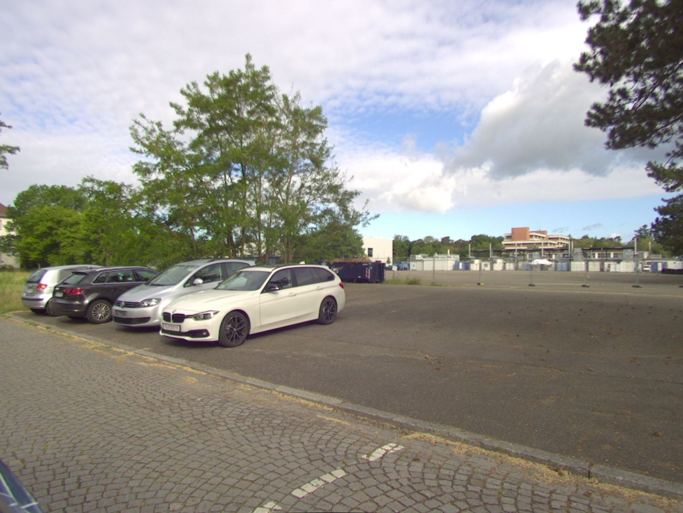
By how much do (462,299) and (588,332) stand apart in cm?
669

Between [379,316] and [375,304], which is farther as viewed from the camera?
[375,304]

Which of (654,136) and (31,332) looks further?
(31,332)

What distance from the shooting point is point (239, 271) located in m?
9.58

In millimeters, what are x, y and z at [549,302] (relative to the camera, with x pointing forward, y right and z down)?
(13462, 6474, 1390)

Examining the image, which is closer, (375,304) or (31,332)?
(31,332)

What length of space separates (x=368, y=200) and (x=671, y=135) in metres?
16.0

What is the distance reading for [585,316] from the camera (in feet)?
34.4

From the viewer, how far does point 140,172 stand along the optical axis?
1719 centimetres

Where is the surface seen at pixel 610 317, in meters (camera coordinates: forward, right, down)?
(10.10, 6.27, 1.39)

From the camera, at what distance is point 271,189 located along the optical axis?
24.1 m

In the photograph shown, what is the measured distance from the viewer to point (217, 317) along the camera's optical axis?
7.47m

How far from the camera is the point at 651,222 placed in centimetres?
3826

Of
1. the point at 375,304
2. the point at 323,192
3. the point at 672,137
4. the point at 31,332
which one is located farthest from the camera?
the point at 323,192

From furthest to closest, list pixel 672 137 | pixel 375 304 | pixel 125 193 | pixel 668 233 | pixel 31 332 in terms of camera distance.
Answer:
1. pixel 668 233
2. pixel 125 193
3. pixel 375 304
4. pixel 31 332
5. pixel 672 137

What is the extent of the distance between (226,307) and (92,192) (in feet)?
41.4

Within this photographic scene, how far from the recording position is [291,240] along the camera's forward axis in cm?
1925

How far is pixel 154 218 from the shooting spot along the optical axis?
1746 centimetres

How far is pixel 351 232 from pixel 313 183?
10.1 ft

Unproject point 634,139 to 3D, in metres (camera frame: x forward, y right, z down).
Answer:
(9.70, 6.58, -2.56)

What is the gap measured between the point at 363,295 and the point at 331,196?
23.5 ft

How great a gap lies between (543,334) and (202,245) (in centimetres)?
1334

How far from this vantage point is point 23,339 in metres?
8.89
